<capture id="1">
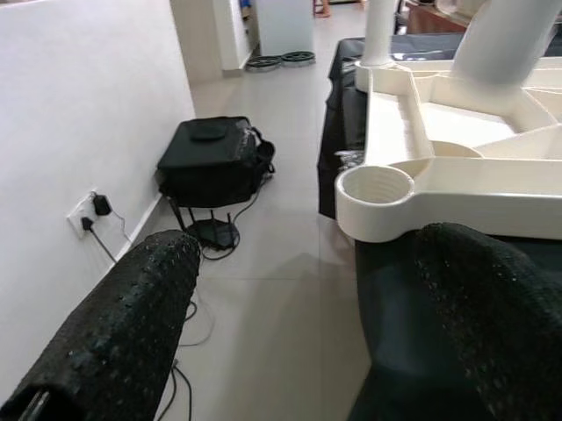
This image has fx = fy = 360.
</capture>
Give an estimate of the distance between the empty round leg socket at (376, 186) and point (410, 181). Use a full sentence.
The direct distance between the empty round leg socket at (376, 186) and point (410, 181) works out to 3.0cm.

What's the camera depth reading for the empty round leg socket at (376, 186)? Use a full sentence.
The empty round leg socket at (376, 186) is at a depth of 29.5cm.

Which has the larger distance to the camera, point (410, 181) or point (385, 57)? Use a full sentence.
For point (410, 181) versus point (385, 57), the deeper object is point (385, 57).

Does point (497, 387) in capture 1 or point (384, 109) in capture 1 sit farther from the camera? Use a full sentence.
In terms of distance to the camera, between point (497, 387) in capture 1 and point (384, 109) in capture 1 the larger belongs to point (384, 109) in capture 1.

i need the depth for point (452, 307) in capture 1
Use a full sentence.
In camera coordinates, point (452, 307) in capture 1 has a depth of 8.3cm.

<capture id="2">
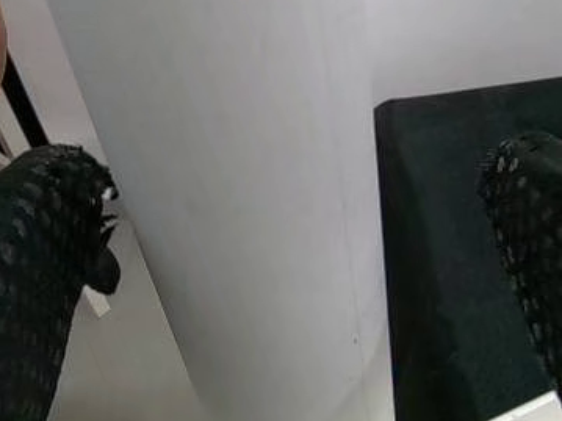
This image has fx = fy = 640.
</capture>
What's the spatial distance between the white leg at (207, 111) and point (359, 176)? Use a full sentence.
The estimated distance from point (359, 176) to the white leg at (207, 111) is 2.7cm.

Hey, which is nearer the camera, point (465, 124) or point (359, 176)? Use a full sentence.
In the depth comparison of point (465, 124) and point (359, 176), the closer one is point (359, 176).

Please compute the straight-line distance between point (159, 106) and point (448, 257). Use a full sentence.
In the real scene, point (159, 106) and point (448, 257) are separated by 24.4cm, point to point.

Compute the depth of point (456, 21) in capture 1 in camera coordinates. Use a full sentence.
Along the camera's viewing axis, point (456, 21) in capture 1 is 98.4cm out.

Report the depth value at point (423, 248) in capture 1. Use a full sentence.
Point (423, 248) in capture 1 is at a depth of 9.7cm.

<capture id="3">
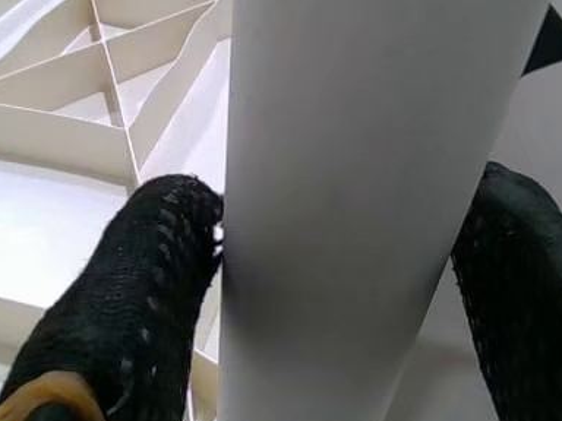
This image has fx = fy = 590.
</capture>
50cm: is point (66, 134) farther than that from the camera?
nope

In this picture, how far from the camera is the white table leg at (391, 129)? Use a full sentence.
The depth of the white table leg at (391, 129) is 6.6cm.

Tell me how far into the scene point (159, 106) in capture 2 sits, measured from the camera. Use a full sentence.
The distance from the camera to point (159, 106) in capture 2 is 7.6cm.

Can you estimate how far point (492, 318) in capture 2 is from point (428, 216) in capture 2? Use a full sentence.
Going straight from point (428, 216) in capture 2 to point (492, 318) in capture 2 covers 6.6cm.

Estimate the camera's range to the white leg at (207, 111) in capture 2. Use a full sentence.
From the look of it, the white leg at (207, 111) in capture 2 is 7.4cm from the camera.

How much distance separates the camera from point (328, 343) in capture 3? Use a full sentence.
The camera is separated from point (328, 343) in capture 3 by 9.0cm.

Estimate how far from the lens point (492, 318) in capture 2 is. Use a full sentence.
Relative to the camera, point (492, 318) in capture 2 sits at a depth of 27.3cm.

